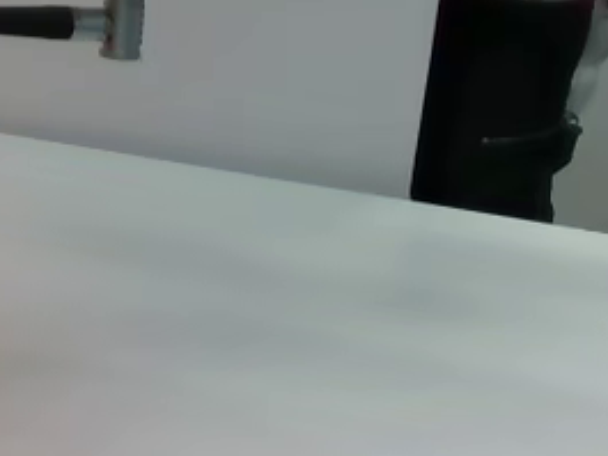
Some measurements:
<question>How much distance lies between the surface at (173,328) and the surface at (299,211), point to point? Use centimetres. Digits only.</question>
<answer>19.0</answer>
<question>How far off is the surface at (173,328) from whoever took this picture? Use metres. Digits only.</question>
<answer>0.551</answer>
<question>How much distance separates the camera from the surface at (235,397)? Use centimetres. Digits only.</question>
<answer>49.8</answer>
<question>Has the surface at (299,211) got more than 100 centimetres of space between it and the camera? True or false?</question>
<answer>False.</answer>
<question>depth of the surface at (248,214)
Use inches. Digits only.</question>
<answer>28.1</answer>
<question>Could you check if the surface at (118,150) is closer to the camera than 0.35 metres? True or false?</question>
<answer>False.</answer>
